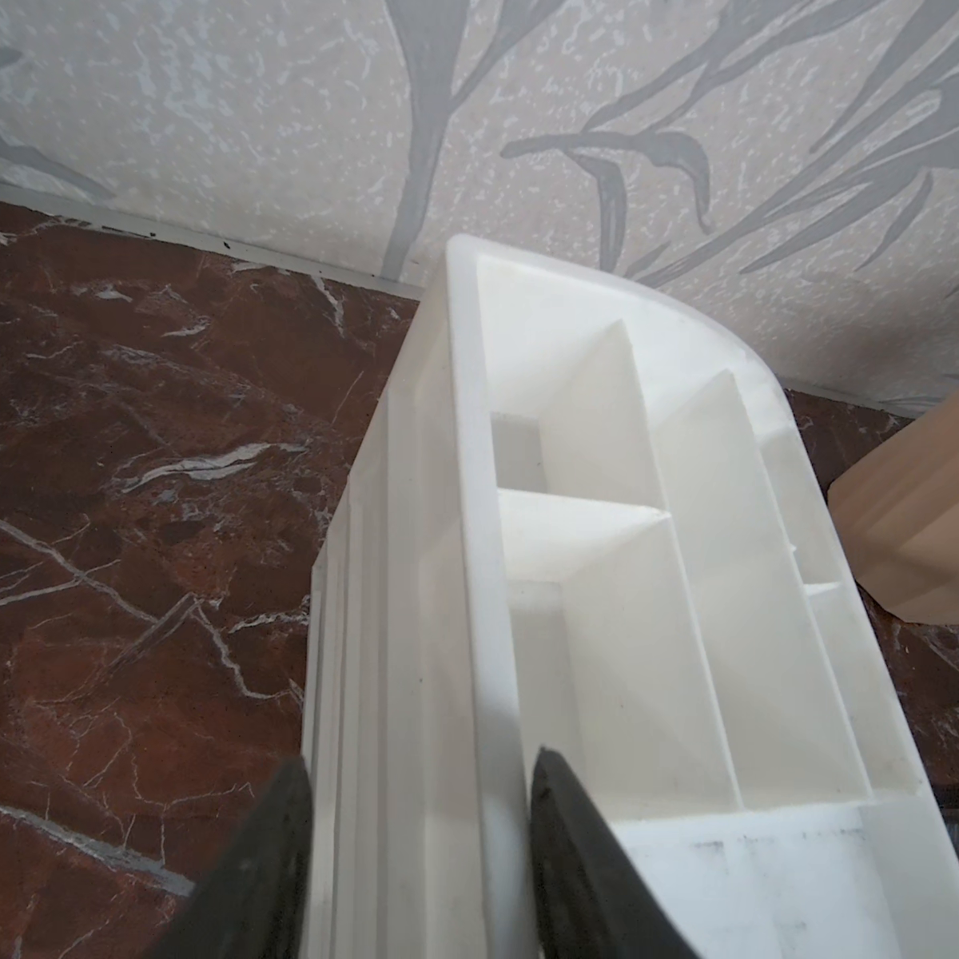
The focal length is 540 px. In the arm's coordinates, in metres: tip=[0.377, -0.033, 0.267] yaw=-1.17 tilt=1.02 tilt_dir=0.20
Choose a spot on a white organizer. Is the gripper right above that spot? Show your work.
White organizer: at (633, 517)
Going straight down, the gripper lands at: (339, 791)
Offset right in the image: about 0.062 m
Offset up in the image: about 0.059 m
Image right, in the arm's axes = (cos(yaw), sin(yaw)) = (cos(-1.17), sin(-1.17)) = (0.390, -0.921)
Image up, in the arm's axes = (-sin(yaw), cos(yaw)) = (0.921, 0.390)
Move = offset right * image right + offset up * image up = 0.062 * (0.390, -0.921) + 0.059 * (0.921, 0.390) = (0.079, -0.034) m
Target = tip + move = (0.377, -0.033) + (0.079, -0.034) = (0.456, -0.067) m
Length of the move = sqrt(0.079^2 + (-0.034)^2) = 0.086 m
Lined up (within 0.02 m)? 0.086 >= 0.02, so no
